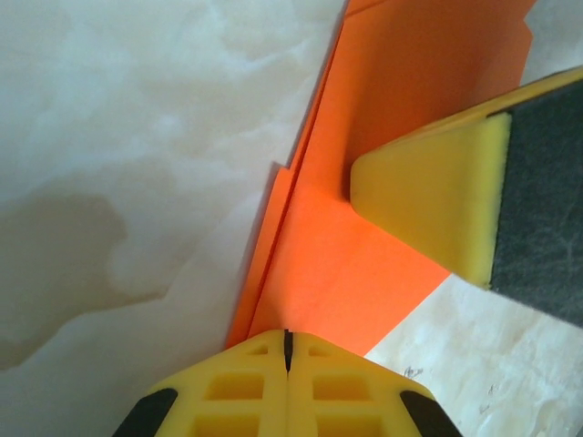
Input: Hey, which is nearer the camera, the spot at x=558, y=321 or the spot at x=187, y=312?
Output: the spot at x=187, y=312
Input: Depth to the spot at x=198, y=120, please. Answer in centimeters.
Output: 7.4 centimeters
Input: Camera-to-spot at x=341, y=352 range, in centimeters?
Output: 7.9 centimeters
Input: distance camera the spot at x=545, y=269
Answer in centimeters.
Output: 6.9 centimeters
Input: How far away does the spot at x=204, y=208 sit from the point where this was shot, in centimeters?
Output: 7.8 centimeters
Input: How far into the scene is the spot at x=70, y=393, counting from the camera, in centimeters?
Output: 6.8 centimeters
